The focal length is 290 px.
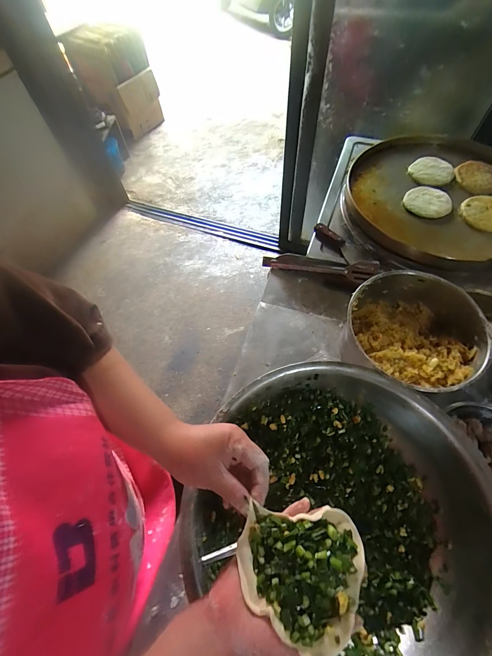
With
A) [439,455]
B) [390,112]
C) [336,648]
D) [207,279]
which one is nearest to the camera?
[336,648]

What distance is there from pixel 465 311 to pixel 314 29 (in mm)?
973

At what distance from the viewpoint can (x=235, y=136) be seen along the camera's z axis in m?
2.190

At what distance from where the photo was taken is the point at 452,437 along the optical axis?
0.392m

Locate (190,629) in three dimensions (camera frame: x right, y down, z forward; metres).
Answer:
(-0.047, 0.257, 0.249)

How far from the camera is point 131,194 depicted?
6.125 feet

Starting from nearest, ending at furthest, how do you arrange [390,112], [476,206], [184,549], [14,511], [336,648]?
[14,511], [336,648], [184,549], [476,206], [390,112]

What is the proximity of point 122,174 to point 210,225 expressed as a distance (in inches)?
35.44

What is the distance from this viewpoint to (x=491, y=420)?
469 mm

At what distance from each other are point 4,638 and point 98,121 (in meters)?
1.961

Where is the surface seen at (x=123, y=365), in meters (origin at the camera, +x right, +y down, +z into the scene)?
(-0.144, 0.044, 0.344)

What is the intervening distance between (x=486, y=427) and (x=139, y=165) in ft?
7.709

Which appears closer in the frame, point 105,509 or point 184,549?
point 105,509

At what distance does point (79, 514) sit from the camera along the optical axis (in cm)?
21.7

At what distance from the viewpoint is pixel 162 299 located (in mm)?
1541

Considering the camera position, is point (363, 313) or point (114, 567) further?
point (363, 313)

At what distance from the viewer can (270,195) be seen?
1.898m

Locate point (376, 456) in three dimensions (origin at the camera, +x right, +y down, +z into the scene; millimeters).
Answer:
(206, 203, 464)

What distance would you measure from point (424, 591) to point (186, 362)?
1145mm

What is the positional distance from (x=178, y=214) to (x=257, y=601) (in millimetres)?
1924

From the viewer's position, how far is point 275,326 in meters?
0.616

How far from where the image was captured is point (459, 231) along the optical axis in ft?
2.536
